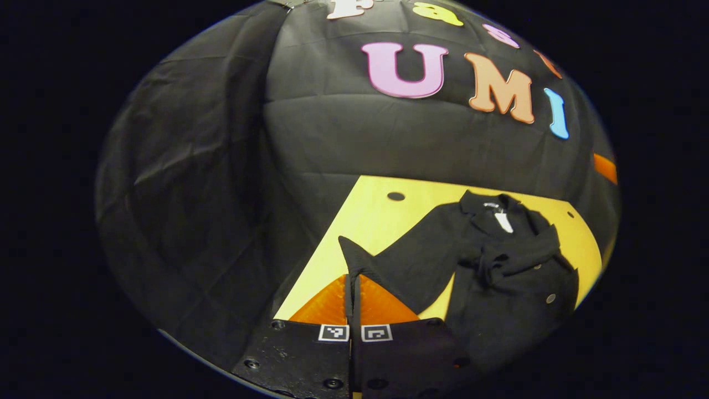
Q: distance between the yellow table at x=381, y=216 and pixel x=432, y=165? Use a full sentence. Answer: From the yellow table at x=381, y=216 to pixel x=432, y=165 it is 35.0 cm.
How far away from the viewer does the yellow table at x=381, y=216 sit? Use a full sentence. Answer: The camera is separated from the yellow table at x=381, y=216 by 40.5 cm.
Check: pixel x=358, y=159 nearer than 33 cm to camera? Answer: No.
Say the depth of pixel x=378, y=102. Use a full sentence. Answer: Pixel x=378, y=102 sits 50.5 cm from the camera.
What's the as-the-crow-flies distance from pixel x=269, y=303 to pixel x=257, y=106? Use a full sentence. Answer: The estimated distance from pixel x=257, y=106 to pixel x=269, y=303 is 94.4 cm.
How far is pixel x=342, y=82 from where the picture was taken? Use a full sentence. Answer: Pixel x=342, y=82 lies at roughly 48.8 cm from the camera.
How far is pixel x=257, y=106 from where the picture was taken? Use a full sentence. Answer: Pixel x=257, y=106 appears at a camera distance of 51.4 cm.
